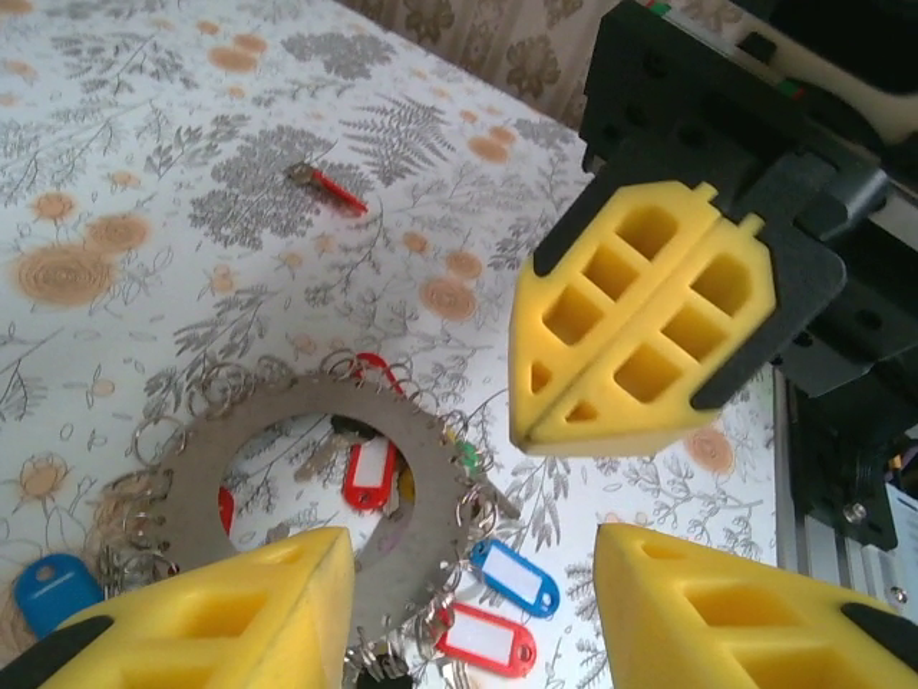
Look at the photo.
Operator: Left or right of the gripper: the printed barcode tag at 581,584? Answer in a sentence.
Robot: I can't tell, because I don't see any printed barcode tag.
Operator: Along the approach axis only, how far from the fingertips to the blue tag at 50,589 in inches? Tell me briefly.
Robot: Approximately 2.9 inches.
